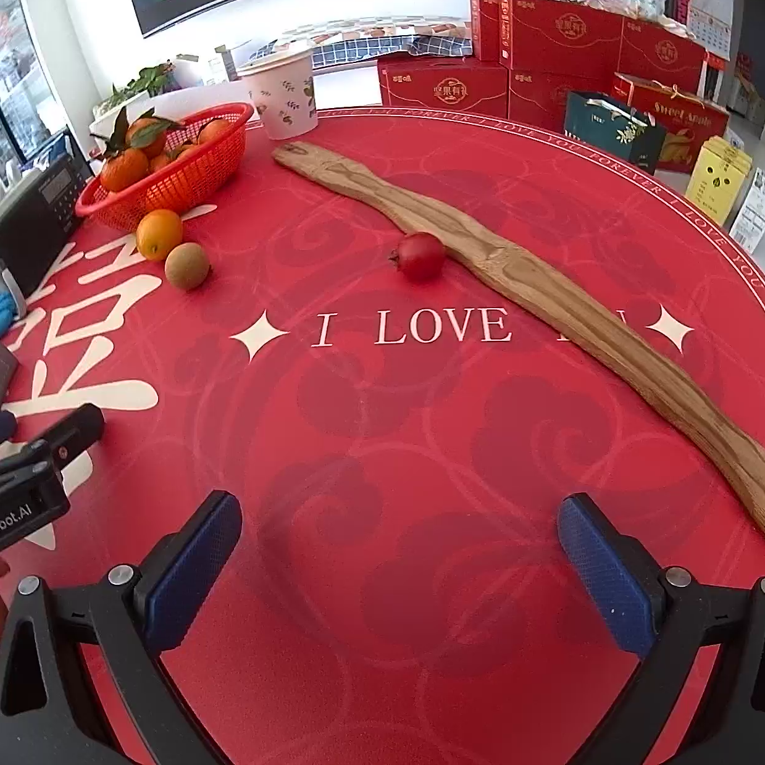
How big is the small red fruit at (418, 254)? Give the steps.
Physical span ≈ 2.2 cm
Opposite edges: (403, 239), (438, 274)
Span in the image = √((438 - 403)² + (274 - 239)²) = 49 px
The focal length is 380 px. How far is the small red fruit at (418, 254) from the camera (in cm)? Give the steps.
Depth = focal length · physical span / span in the image = 380 · 2.2 / 49 = 17.1 cm
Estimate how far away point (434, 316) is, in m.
0.157
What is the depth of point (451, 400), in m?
0.136
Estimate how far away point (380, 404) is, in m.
0.138
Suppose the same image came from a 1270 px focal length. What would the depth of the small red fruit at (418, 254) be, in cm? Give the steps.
Depth = focal length · physical span / span in the image = 1270 · 2.2 / 49 = 57.0 cm
